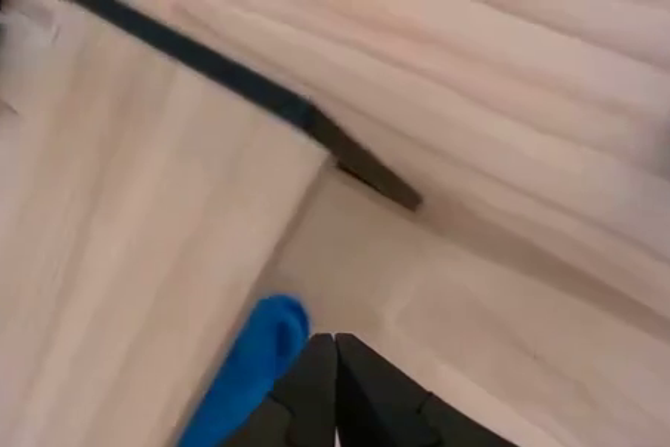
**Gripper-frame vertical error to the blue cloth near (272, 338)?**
11.9 cm down

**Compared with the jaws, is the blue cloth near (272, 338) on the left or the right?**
Left

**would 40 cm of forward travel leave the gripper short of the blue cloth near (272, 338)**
No

